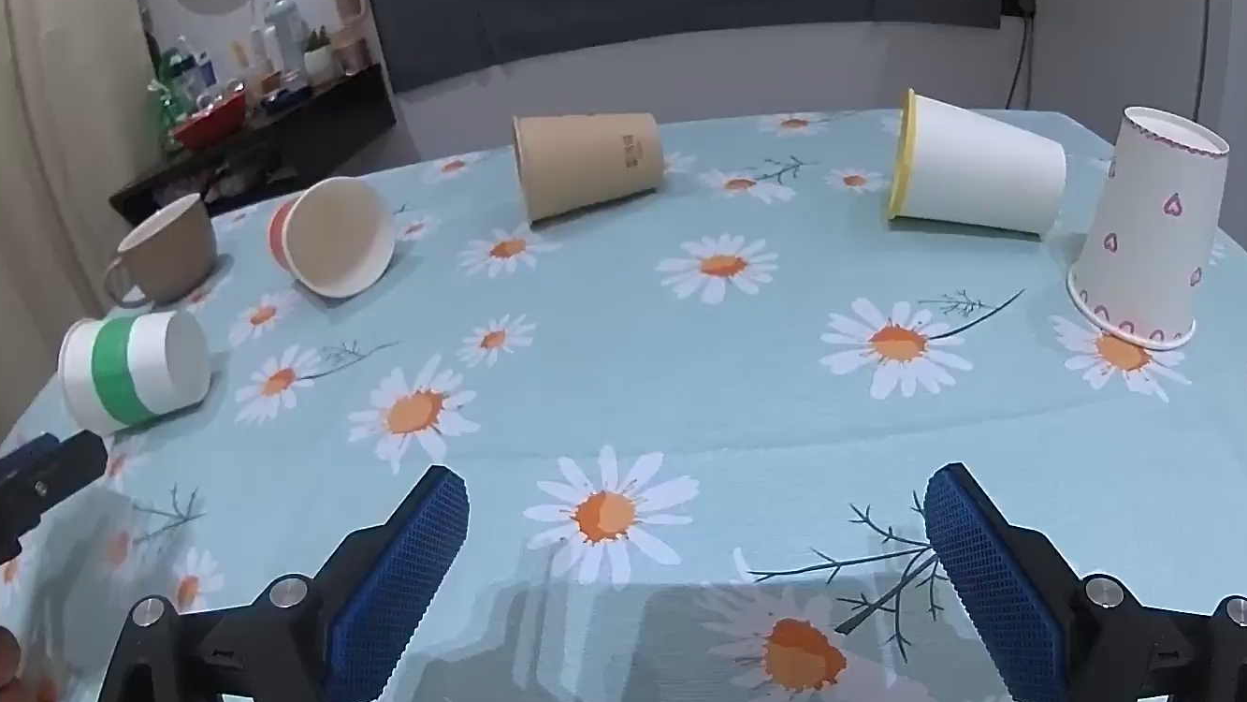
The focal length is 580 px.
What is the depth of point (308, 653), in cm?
5.0
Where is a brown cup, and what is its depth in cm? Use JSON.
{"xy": [573, 162], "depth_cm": 32.5}
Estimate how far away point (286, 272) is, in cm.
35.8
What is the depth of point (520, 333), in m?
0.260
